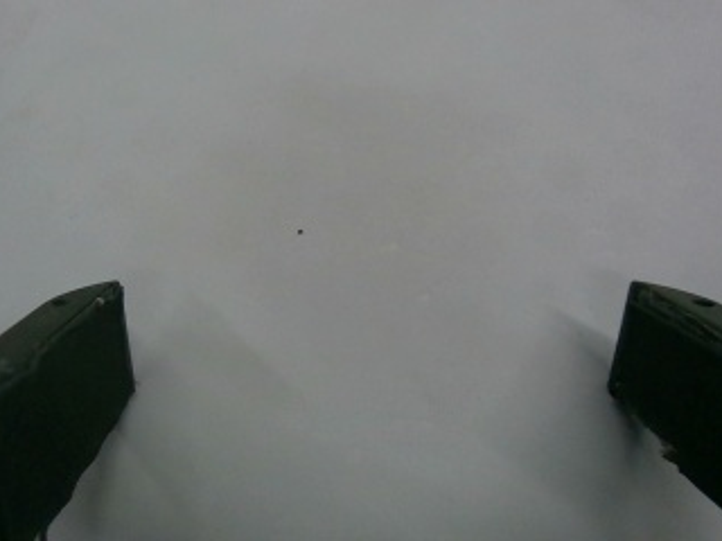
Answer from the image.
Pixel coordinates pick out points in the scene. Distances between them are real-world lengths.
How distant is the spot at pixel (492,84) from the spot at pixel (247,454)? Tell me briefly. ~0.111 m
How far back from the lens is the spot at pixel (344,170)? Tell me briefly. Close to 0.119 m.
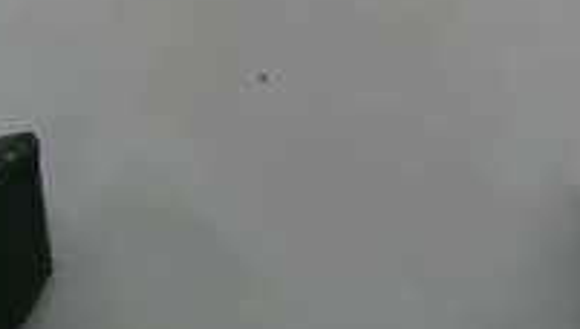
How distant is the spot at pixel (569,194) from the spot at pixel (269,307)? Tell me briefly. ~0.053 m
How far back from the lens is the spot at pixel (269,307)? Tell me briefly. Close to 0.098 m.
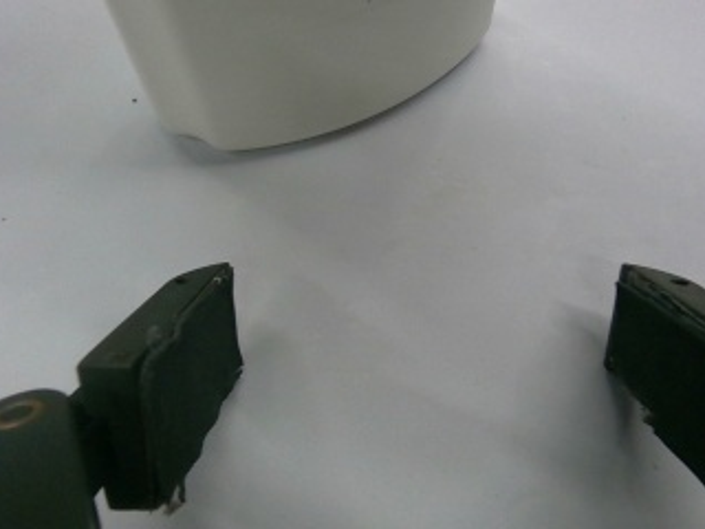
How distant is the spot at pixel (36,87) from the spot at pixel (485,439)? Tell me briefly. ~0.156 m
How far back from the lens is the spot at pixel (344,137)? Tell me briefly. Close to 0.131 m.
